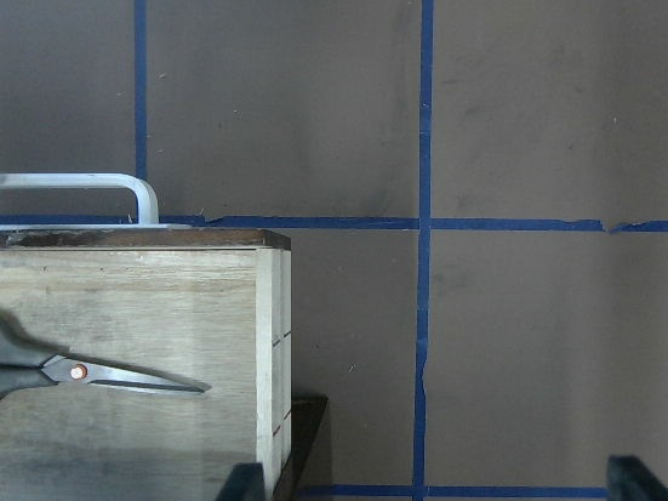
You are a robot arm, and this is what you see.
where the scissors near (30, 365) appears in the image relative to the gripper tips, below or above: Above
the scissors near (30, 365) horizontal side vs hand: Left
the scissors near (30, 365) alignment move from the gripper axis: 9.9 in to the left; 1.1 in down
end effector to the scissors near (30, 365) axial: 8.0 in
